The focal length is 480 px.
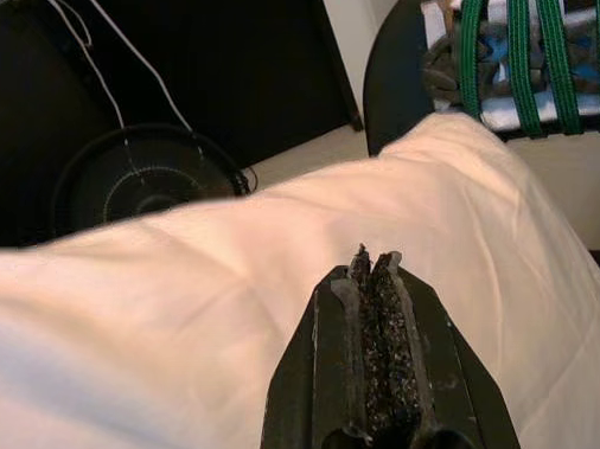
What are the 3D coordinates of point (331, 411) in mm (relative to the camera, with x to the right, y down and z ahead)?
(4, 26, 66)

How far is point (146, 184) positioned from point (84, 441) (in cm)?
77.2

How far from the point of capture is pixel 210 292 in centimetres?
16.5

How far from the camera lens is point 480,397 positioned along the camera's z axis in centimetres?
7.0

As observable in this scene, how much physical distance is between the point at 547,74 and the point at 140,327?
379 millimetres

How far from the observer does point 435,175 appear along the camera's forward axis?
26.9cm

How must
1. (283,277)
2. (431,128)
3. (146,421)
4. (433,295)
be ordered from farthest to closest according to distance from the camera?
(431,128) → (283,277) → (146,421) → (433,295)

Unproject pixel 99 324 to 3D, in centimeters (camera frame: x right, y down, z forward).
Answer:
(-6.1, 3.0, 14.6)

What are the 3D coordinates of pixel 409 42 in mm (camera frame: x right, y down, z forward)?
(109, -181, 461)

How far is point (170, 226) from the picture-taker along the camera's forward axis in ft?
0.635

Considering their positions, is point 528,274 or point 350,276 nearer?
point 350,276

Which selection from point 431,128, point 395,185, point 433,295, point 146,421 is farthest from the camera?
point 431,128

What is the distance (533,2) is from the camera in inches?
14.71

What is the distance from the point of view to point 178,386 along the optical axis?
0.137 m

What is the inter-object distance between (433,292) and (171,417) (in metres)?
0.085

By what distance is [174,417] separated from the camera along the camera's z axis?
5.19 inches

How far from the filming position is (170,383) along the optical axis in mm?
137

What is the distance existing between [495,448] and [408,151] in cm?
26.5

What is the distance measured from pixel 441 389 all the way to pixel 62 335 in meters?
0.114

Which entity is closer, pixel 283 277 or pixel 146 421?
pixel 146 421

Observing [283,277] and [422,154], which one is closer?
[283,277]

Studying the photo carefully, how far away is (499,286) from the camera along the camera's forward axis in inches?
8.56

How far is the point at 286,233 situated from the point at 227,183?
2.362ft
